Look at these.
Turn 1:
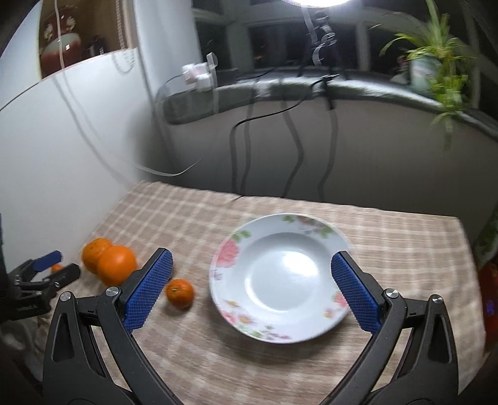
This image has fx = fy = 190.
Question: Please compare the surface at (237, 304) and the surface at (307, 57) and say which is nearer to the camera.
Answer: The nearer to the camera, of the surface at (237, 304) and the surface at (307, 57), is the surface at (237, 304).

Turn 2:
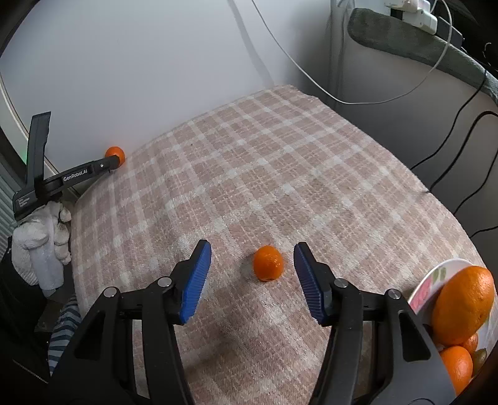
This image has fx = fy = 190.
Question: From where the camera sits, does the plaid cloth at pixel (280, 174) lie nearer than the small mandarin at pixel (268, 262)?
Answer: no

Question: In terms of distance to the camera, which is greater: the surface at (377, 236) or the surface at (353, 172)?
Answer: In this photo, of the surface at (377, 236) and the surface at (353, 172), the more distant one is the surface at (353, 172).

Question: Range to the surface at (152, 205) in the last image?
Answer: In camera coordinates, the surface at (152, 205) in the last image has a depth of 201mm.

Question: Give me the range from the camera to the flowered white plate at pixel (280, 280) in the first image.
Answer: The z-distance from the camera to the flowered white plate at pixel (280, 280) in the first image is 222mm.

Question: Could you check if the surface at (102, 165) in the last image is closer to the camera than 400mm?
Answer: yes

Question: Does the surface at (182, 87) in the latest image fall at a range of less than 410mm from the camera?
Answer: yes

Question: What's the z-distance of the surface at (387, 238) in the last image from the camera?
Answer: The camera sees the surface at (387, 238) in the last image at a depth of 150mm.

